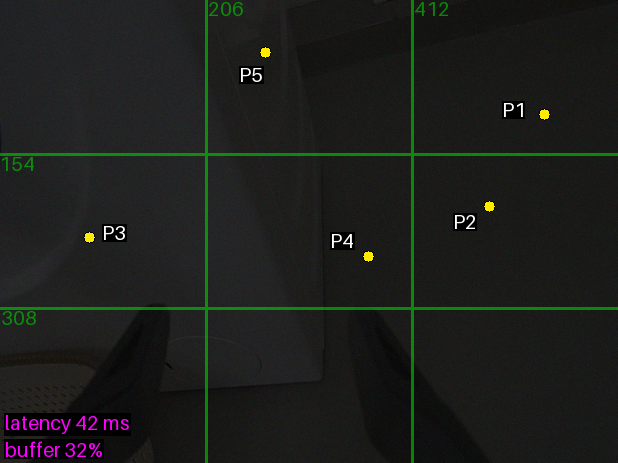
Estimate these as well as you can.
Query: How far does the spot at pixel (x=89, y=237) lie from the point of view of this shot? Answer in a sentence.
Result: From where the picture was taken, the spot at pixel (x=89, y=237) is about 321 mm away.
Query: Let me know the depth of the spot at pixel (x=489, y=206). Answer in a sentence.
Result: The range from the camera to the spot at pixel (x=489, y=206) is 625 mm.
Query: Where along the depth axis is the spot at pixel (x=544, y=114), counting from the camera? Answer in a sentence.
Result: From the viewpoint of this photo, the spot at pixel (x=544, y=114) is 722 mm away.
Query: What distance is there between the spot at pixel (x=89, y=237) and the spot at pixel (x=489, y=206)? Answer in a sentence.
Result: The distance from the spot at pixel (x=89, y=237) to the spot at pixel (x=489, y=206) is 500 mm.
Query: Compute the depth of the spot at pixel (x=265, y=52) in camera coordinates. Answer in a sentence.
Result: The camera sees the spot at pixel (x=265, y=52) at a depth of 400 mm.
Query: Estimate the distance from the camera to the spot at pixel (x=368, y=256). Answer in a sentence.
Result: The estimated depth of the spot at pixel (x=368, y=256) from the camera is 611 mm.
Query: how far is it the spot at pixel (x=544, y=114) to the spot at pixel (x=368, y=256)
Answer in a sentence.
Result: The straight-line distance between the spot at pixel (x=544, y=114) and the spot at pixel (x=368, y=256) is 357 mm.
